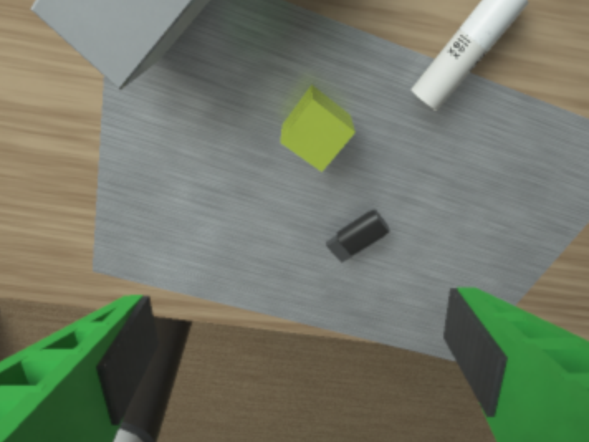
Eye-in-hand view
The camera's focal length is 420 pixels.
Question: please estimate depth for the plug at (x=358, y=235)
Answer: Around 317 millimetres.

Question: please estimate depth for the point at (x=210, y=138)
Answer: Around 295 millimetres.

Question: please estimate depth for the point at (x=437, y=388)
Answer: Around 1856 millimetres.

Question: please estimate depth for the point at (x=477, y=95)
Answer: Around 277 millimetres.

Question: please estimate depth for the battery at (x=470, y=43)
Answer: Around 242 millimetres.

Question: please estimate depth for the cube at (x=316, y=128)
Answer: Around 256 millimetres.

